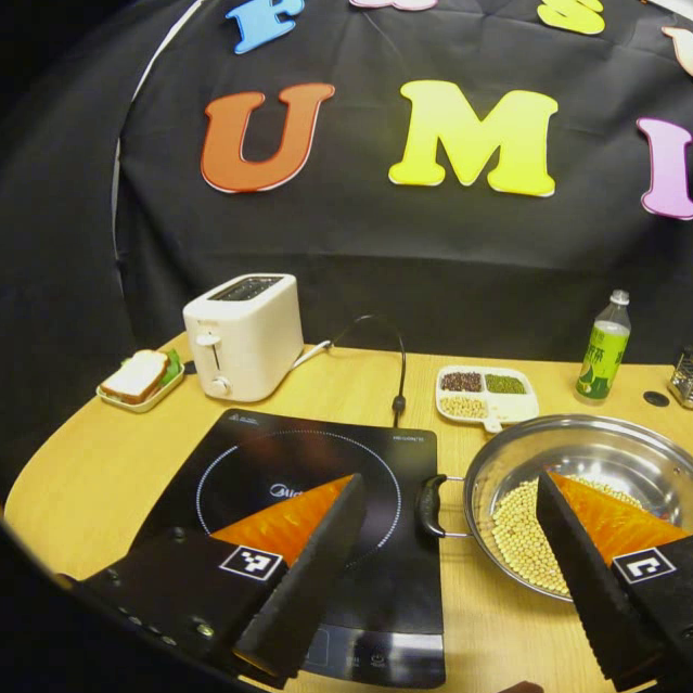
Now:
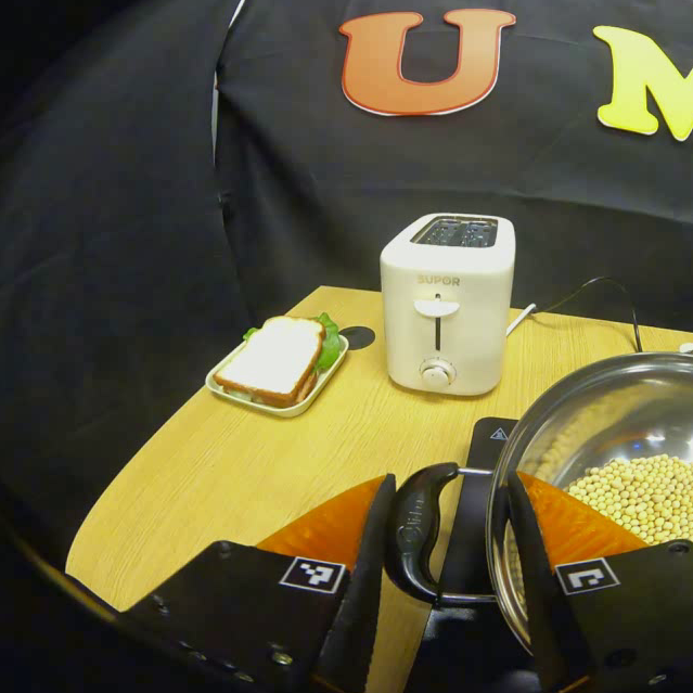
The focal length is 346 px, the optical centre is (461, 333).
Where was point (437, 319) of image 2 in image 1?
[212, 348]
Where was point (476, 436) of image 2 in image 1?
[219, 420]
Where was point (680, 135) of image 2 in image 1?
[467, 180]
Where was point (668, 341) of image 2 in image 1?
[430, 365]
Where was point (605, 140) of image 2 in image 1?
[397, 195]
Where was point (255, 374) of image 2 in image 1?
[122, 384]
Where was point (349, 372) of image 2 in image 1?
[184, 387]
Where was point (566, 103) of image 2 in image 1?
[366, 166]
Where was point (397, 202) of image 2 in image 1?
[235, 263]
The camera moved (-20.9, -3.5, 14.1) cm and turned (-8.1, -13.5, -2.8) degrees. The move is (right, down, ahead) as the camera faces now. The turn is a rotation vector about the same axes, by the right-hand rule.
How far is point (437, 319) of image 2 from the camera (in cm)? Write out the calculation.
Match in image 1: (212, 348)
Lens distortion: too large to triangulate
Depth by eye: about 28.8 cm
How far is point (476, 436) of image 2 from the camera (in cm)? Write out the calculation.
Match in image 1: (219, 420)
Lens distortion: too large to triangulate
Depth by eye: about 24.8 cm
